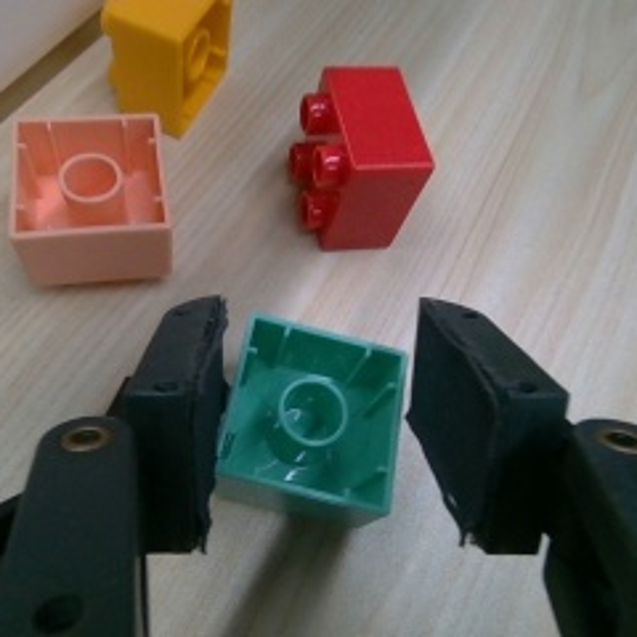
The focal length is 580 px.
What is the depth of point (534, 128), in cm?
18.1
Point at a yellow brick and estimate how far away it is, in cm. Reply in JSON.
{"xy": [168, 54], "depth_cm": 13.6}
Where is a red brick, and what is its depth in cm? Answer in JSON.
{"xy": [362, 149], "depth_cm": 12.4}
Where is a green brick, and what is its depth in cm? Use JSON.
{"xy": [314, 428], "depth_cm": 10.5}
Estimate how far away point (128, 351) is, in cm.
12.9
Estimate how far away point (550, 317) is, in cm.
15.0
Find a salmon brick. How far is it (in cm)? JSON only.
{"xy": [88, 200], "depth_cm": 11.8}
